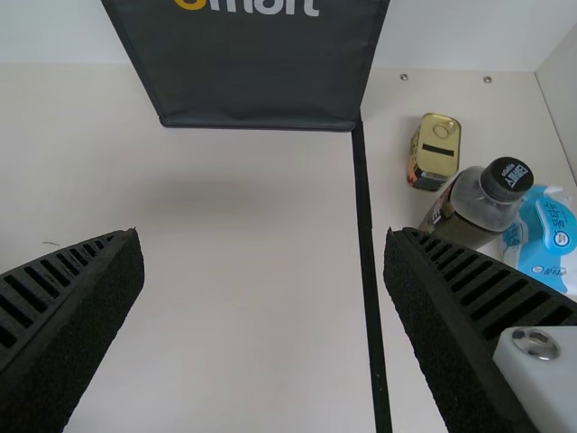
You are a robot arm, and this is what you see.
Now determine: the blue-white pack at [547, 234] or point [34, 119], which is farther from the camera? Point [34, 119] is farther.
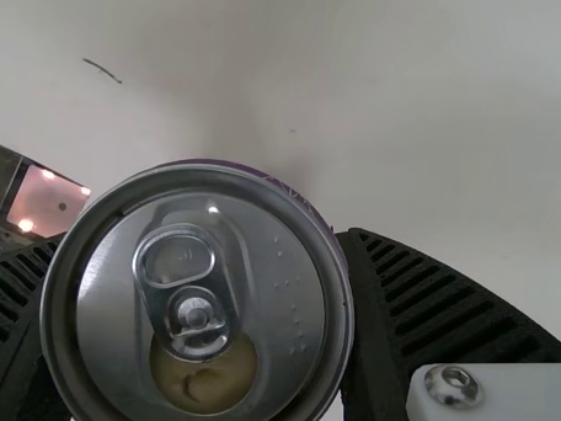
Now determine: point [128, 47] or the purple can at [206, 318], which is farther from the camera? Point [128, 47] is farther.
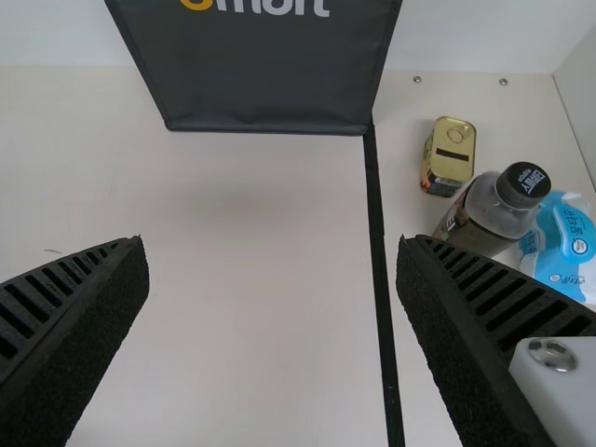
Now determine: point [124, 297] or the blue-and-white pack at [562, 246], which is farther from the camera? The blue-and-white pack at [562, 246] is farther.
